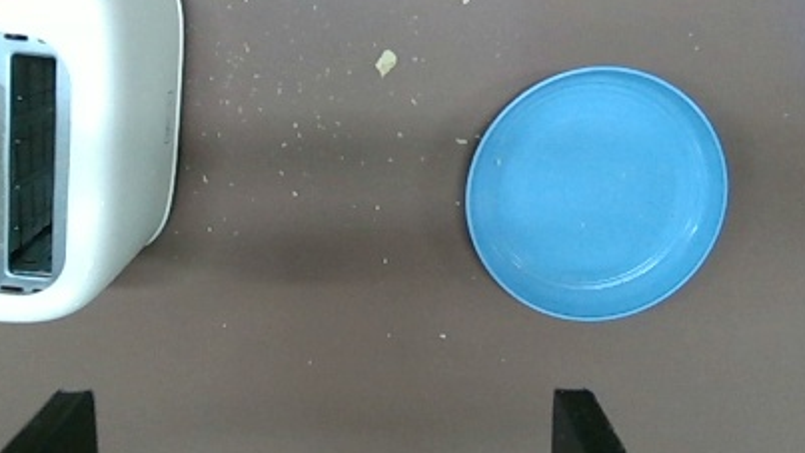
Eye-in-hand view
1. narrower than 9 cm, the blue plate near (598, 180)? Return a boolean.
False
2. Estimate the camera's range to the blue plate near (598, 180). Roughly is fine.
The blue plate near (598, 180) sits about 60 cm away.
